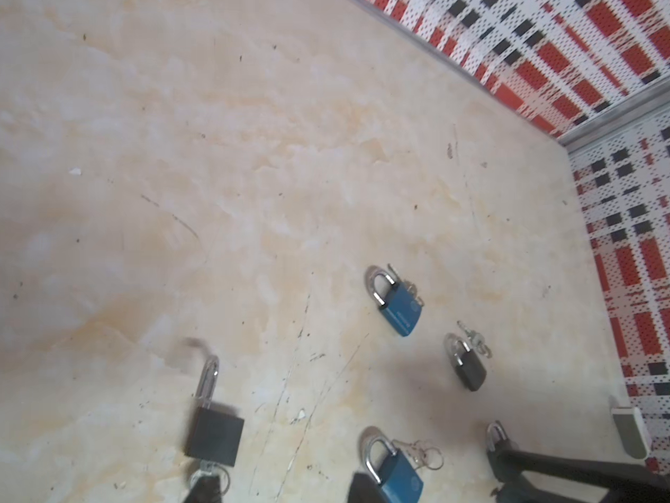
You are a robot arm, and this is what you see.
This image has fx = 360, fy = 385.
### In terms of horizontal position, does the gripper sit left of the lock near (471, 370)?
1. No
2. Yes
2.

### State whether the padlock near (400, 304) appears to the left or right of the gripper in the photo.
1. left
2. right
2.

